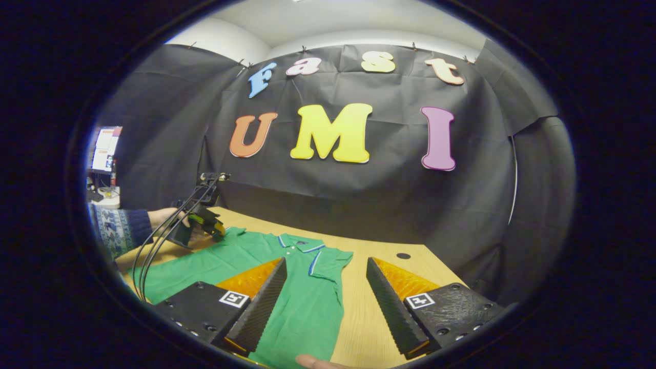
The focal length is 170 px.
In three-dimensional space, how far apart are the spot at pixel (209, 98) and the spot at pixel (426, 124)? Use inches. 53.9 in
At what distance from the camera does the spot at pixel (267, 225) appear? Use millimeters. 710 mm
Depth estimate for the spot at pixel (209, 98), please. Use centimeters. 77.1 cm
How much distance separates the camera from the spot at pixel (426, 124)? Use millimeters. 533 mm
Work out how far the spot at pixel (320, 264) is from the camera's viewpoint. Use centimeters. 41.9 cm
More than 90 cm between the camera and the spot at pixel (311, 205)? no
